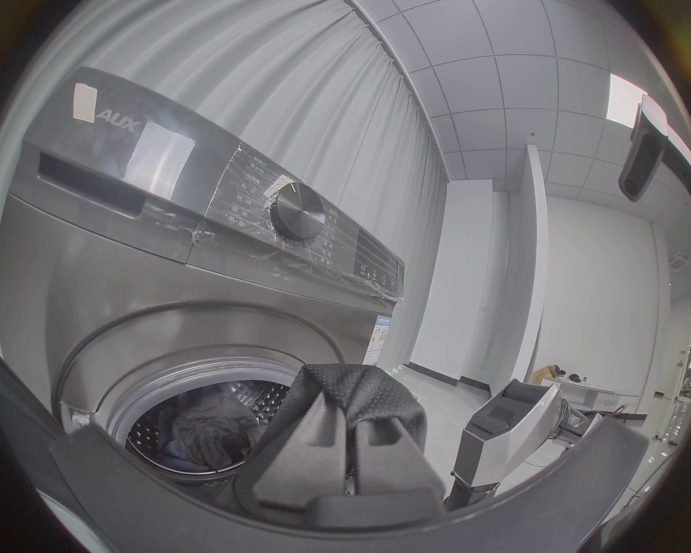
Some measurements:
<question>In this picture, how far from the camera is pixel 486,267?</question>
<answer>About 82.5in from the camera.</answer>
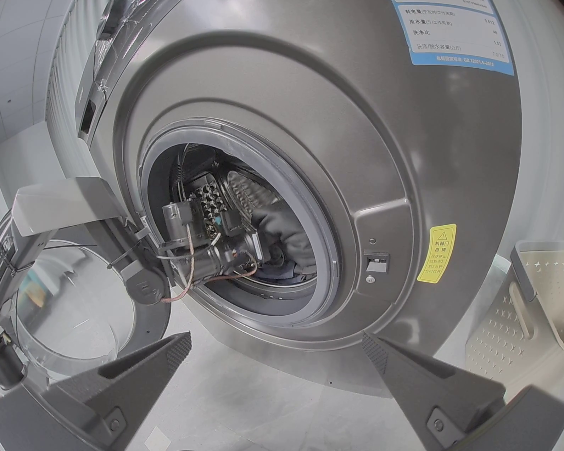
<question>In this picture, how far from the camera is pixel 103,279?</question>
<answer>About 9.7in from the camera.</answer>
